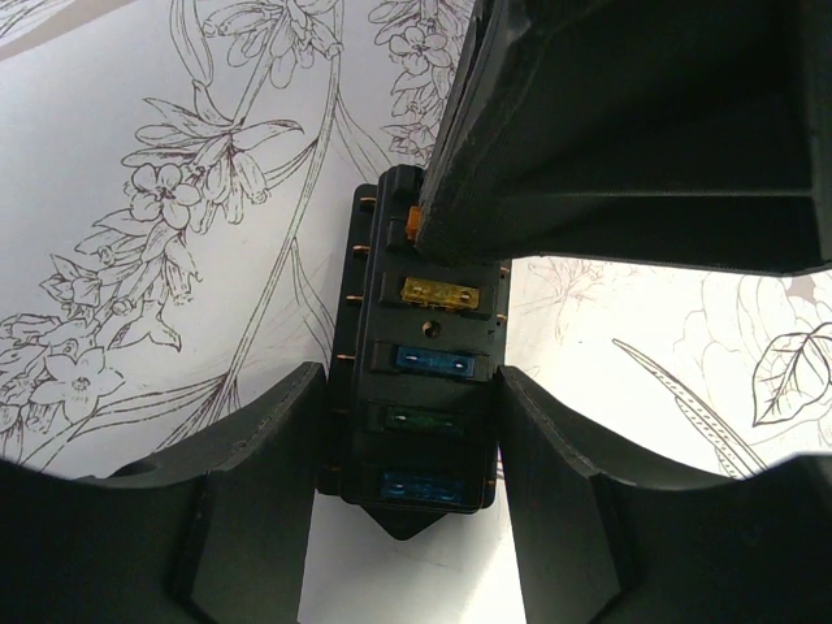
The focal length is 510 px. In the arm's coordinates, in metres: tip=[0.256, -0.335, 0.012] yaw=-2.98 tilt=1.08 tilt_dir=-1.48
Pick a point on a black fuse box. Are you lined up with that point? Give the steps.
Black fuse box: at (429, 390)
Going straight down, the gripper lands at: (395, 375)
Error right in the image ≈ 0.007 m
Error up in the image ≈ -0.006 m
Image right, in the arm's axes = (cos(yaw), sin(yaw)) = (cos(-2.98), sin(-2.98)) = (-0.987, -0.161)
Image up, in the arm's axes = (-sin(yaw), cos(yaw)) = (0.161, -0.987)
Move = error right * image right + error up * image up = 0.007 * (-0.987, -0.161) + (-0.006) * (0.161, -0.987) = (-0.008, 0.005) m
Target = tip + move = (0.256, -0.335) + (-0.008, 0.005) = (0.248, -0.330) m
Length of the move = sqrt((-0.008)^2 + 0.005^2) = 0.009 m
Lined up (within 0.02 m)? 0.009 < 0.02, so yes
